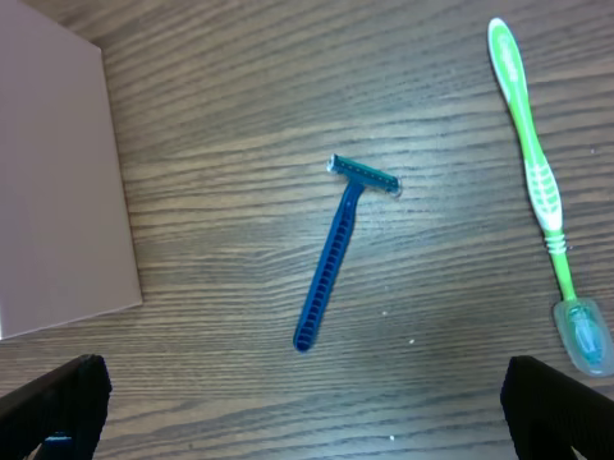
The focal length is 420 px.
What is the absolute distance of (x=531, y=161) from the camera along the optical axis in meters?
0.21

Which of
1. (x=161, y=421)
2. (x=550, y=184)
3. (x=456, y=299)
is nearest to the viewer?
(x=550, y=184)

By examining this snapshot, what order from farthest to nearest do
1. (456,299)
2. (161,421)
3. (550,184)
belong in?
(161,421)
(456,299)
(550,184)

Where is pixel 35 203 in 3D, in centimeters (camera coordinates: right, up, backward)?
(-14.1, 1.4, -21.1)

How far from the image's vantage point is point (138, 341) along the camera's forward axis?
28.2cm

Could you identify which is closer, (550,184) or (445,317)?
(550,184)

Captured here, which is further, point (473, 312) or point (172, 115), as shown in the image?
point (172, 115)

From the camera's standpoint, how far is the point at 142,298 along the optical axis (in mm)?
282

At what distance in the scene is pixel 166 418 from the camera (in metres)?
0.28

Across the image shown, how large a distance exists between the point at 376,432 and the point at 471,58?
0.22 metres

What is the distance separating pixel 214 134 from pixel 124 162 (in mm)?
71

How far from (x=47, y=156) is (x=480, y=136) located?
24.1 cm

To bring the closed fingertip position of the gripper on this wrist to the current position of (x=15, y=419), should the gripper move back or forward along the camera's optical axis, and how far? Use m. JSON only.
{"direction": "back", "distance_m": 0.029}

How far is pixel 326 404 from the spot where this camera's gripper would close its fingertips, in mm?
170

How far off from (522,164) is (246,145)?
162 mm

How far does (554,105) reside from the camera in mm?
223

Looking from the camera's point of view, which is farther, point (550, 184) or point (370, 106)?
point (370, 106)

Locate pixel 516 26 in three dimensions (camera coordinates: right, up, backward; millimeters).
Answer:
(115, 113, -229)

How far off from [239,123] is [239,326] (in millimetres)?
131

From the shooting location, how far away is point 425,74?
0.787ft

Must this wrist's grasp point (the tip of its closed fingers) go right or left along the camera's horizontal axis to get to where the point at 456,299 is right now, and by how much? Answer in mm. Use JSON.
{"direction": "right", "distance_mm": 85}

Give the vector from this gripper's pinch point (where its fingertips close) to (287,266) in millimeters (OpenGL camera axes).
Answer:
(-10, 12, -162)

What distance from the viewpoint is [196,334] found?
27.1 cm

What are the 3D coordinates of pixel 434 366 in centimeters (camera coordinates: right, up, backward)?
(7.1, -7.7, -23.4)

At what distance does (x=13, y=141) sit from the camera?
0.21 m

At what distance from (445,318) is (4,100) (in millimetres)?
261

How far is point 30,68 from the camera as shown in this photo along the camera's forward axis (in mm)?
227
